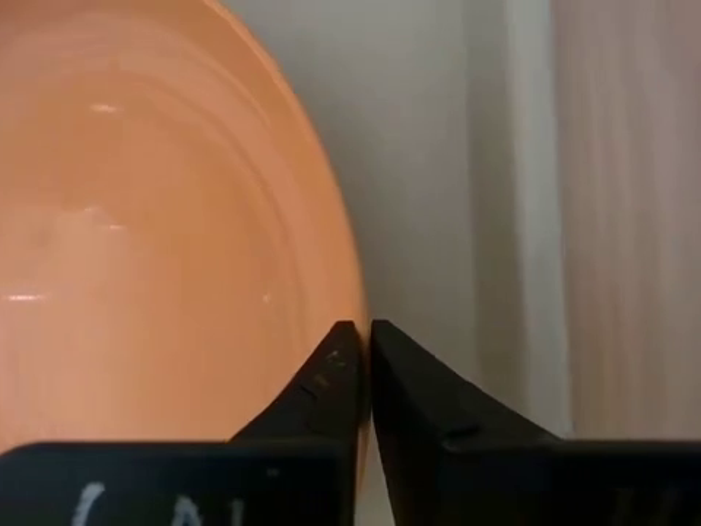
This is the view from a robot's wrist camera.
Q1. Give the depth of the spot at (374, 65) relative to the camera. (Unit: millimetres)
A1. It's roughly 172mm from the lens.

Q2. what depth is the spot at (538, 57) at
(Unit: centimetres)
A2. That's 13.2cm.

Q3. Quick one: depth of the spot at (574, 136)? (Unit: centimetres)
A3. Roughly 14.9cm.

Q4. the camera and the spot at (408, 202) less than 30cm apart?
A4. Yes.

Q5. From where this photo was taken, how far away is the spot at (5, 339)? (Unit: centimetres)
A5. 16.9cm from the camera.

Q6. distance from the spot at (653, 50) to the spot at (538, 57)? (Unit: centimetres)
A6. About 3.9cm apart.

